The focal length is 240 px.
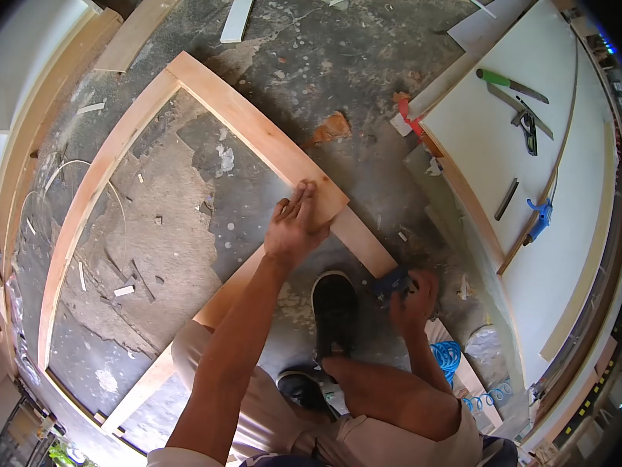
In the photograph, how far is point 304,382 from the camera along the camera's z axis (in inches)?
20.99

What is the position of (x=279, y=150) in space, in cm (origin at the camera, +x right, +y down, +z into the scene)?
(-6.0, -16.0, 44.0)

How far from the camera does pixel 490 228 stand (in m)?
0.38

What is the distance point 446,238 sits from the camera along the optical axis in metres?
0.45

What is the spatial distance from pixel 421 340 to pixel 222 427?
1.258 ft

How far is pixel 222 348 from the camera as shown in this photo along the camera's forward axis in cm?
26.6

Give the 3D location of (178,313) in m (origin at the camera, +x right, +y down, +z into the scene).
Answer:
(-0.330, 0.196, 0.510)

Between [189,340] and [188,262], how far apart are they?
7.62 inches

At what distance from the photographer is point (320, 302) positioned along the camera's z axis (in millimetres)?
488

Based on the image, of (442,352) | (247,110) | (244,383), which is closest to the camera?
(244,383)

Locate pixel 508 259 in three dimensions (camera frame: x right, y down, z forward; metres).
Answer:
(0.410, 0.047, 0.372)

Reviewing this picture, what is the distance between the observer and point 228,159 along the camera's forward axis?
469 mm

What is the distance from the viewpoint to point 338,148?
1.599 feet

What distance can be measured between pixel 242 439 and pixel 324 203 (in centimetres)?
47.0

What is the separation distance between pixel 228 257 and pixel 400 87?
1.862ft

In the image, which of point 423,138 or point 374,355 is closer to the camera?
point 423,138

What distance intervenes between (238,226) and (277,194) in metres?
0.11

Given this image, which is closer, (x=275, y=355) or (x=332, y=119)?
(x=332, y=119)

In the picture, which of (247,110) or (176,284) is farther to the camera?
(176,284)

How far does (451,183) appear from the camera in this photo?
0.41 meters

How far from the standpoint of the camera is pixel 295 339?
551 mm

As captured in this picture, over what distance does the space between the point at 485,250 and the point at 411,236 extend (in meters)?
0.19

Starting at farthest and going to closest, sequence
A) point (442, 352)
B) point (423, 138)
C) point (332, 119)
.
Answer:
1. point (442, 352)
2. point (332, 119)
3. point (423, 138)
